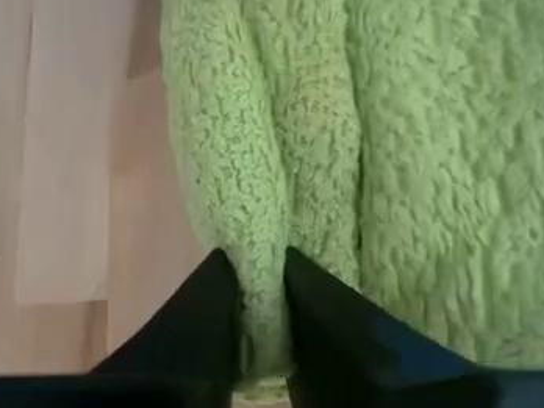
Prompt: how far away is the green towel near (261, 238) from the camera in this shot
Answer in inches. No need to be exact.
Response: 4

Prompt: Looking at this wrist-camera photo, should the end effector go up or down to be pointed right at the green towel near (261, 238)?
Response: up

